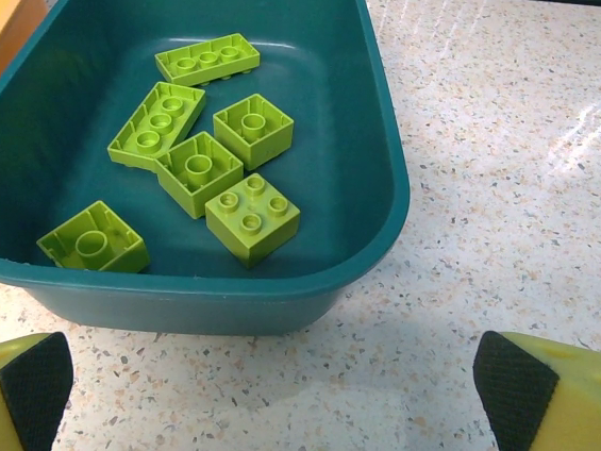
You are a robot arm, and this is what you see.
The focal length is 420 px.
Question: How far do the arm's fingertips sit from the green brick at (164, 118)? A rough figure will do.
Answer: roughly 177 millimeters

Question: is it lined up with the small square green lego at (249, 217) within 30 millimeters or not
Answer: yes

Question: How far do I need to slide sideways to line up with the teal tray at (27, 163)? A rough figure will do.
Answer: left 108 millimeters

